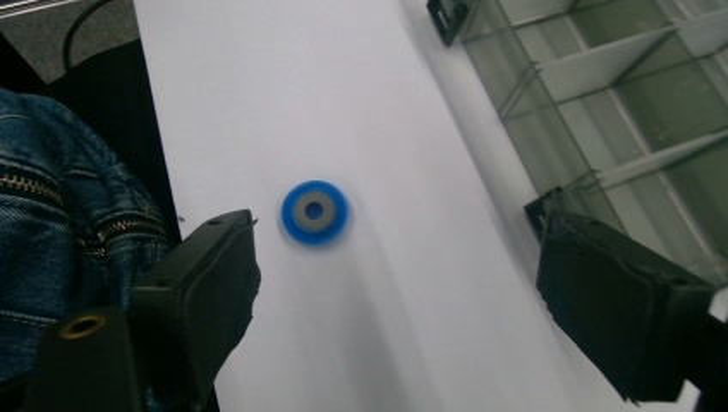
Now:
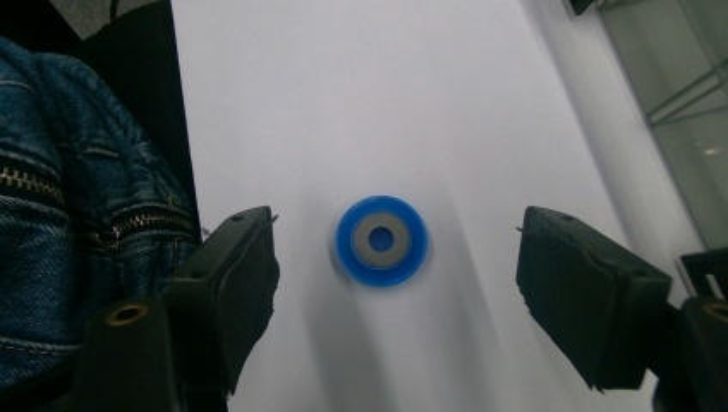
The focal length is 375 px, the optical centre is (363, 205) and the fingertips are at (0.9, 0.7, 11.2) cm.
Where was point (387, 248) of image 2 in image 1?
[318, 217]
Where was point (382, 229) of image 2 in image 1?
[315, 204]
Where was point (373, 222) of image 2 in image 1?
[308, 199]
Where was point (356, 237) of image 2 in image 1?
[296, 210]
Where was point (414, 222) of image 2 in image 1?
[337, 197]
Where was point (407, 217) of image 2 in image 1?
[332, 193]
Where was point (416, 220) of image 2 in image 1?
[339, 196]
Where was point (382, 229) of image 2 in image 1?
[314, 203]
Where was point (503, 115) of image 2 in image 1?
[401, 119]
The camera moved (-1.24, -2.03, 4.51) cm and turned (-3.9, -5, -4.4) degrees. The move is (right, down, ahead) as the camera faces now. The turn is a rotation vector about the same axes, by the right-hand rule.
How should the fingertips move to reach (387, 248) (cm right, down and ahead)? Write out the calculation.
In image 1: (318, 217)
Lens distortion: small
With the camera's turn undone = (318, 217) rotated by (3.9, 5, 4.4) degrees = (351, 189)
Shift in y = 189 - 248 = -59 px
Pixels from centre = 189 - 205 = -16 px
Depth = (focal length * move down - pixels from centre * move ahead) / shift = (375 * (-2.03) - (-16) * 4.51) / (-59) = (-761.25 - (-72.16)) / (-59) = -689.09 / (-59) = 11.7 cm
Right of the camera = (x - centre x) * depth / focal length = (387 - 363) * 11.7 / 375 = 0.7 cm
Down from the camera = (y - centre y) * depth / focal length = (248 - 205) * 11.7 / 375 = 1.3 cm
From the fingertips = (right, down, depth) - fingertips = (0.7, 1.3, 11.7) - (0.9, 0.7, 11.2) = (-0.2, 0.6, 0.5) cm
Is that point where the fingertips would close? yes
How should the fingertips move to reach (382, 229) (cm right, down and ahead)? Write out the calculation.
In image 1: (315, 204)
Lens distortion: small
With the camera's turn undone = (315, 204) rotated by (3.9, 5, 4.4) degrees = (349, 176)
Shift in y = 176 - 229 = -53 px
Pixels from centre = 176 - 205 = -29 px
Depth = (focal length * move down - pixels from centre * move ahead) / shift = (375 * (-2.03) - (-29) * 4.51) / (-53) = (-761.25 - (-130.79)) / (-53) = -630.46 / (-53) = 11.9 cm
Right of the camera = (x - centre x) * depth / focal length = (382 - 363) * 11.9 / 375 = 0.6 cm
Down from the camera = (y - centre y) * depth / focal length = (229 - 205) * 11.9 / 375 = 0.8 cm
From the fingertips = (right, down, depth) - fingertips = (0.6, 0.8, 11.9) - (0.9, 0.7, 11.2) = (-0.3, 0.1, 0.7) cm
Is that point where the fingertips would close? maybe
